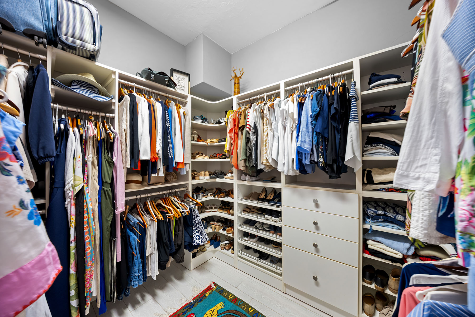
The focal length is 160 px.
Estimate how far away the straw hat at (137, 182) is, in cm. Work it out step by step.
Opposite edges: (125, 184), (147, 184)
Actual span ~ 22.8 cm
Span in pixels = 147 - 125 = 22 px
Distance = focal length * actual span / span in pixels = 160 * 22.8 / 22 = 165.8 cm
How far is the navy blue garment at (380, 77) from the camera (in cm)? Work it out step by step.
Opposite edges: (368, 82), (400, 76)
Actual span ~ 27.0 cm
Span in pixels = sqrt((400 - 368)**2 + (82 - 76)**2) = 33 px
Distance = focal length * actual span / span in pixels = 160 * 27.0 / 33 = 130.9 cm
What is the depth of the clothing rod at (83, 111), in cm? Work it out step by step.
Opposite edges: (50, 105), (115, 116)
Actual span ~ 53.0 cm
Span in pixels = sqrt((115 - 50)**2 + (116 - 105)**2) = 66 px
Distance = focal length * actual span / span in pixels = 160 * 53.0 / 66 = 128.5 cm
